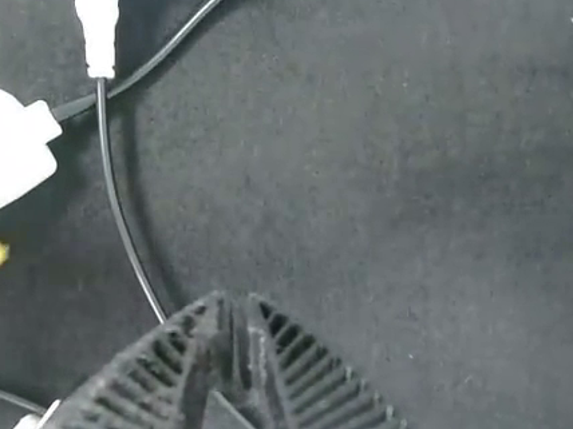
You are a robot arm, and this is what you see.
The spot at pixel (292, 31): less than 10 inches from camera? Yes
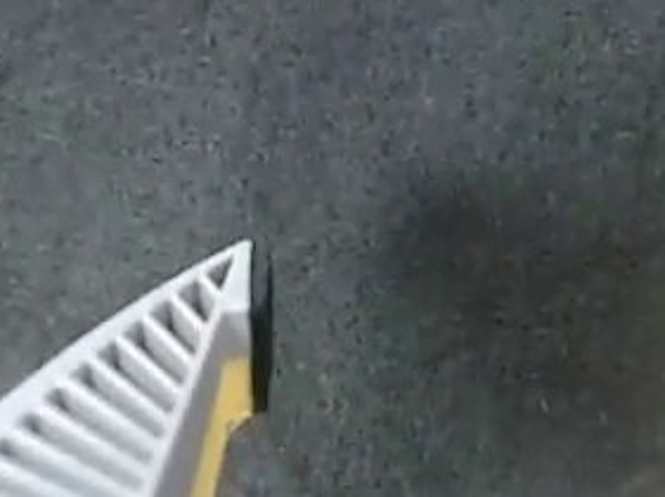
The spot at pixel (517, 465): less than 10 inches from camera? Yes
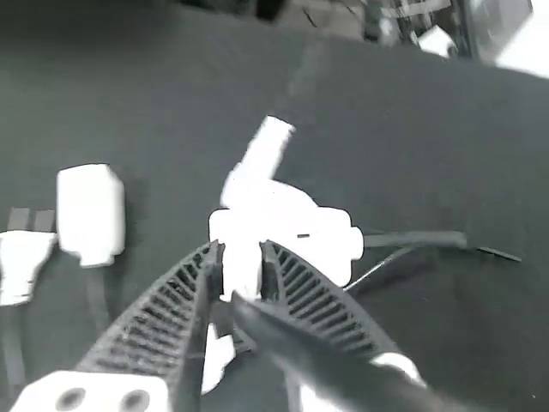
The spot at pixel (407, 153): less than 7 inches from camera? No
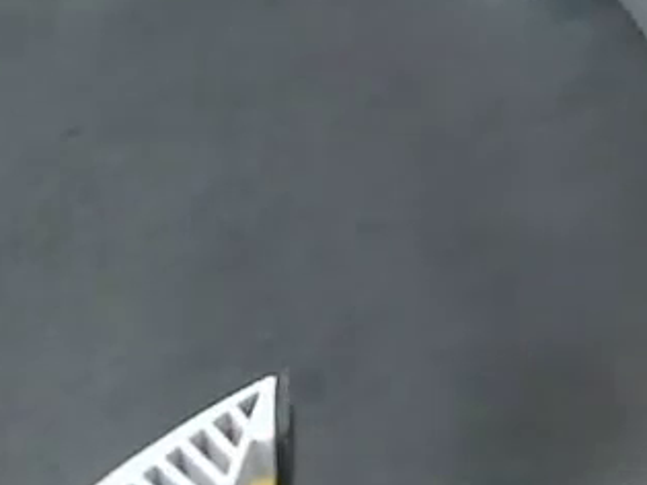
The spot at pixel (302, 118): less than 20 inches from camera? Yes
